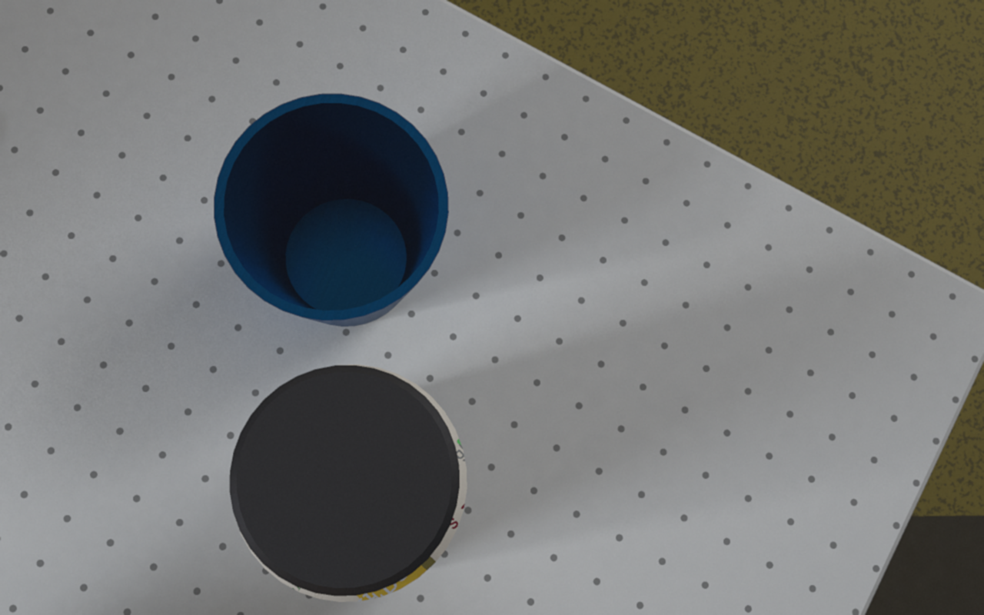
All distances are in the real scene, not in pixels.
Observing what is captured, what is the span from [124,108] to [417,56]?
0.356 ft

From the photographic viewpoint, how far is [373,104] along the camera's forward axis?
1.237 feet

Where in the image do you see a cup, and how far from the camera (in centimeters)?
(331, 208), 44.7 centimeters

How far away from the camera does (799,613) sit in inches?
17.17

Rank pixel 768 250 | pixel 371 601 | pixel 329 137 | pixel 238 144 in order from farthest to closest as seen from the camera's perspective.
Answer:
pixel 768 250 > pixel 371 601 > pixel 329 137 > pixel 238 144

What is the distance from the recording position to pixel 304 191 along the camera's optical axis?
430 millimetres

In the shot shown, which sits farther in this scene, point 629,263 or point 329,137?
point 629,263

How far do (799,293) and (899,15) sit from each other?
0.769m

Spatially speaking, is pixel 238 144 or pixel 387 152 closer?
pixel 238 144

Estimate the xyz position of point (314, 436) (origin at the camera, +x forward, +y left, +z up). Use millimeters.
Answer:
(300, 43, -31)

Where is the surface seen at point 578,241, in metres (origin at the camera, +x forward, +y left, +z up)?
(0.454, -0.032, 0.024)

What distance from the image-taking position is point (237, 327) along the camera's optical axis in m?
0.442

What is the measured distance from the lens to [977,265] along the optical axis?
1096mm

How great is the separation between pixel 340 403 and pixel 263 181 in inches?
4.79

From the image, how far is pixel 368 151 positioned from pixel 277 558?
0.157 meters

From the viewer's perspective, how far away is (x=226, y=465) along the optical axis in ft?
1.422

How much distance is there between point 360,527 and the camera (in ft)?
0.974

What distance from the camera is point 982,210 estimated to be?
110.5 centimetres
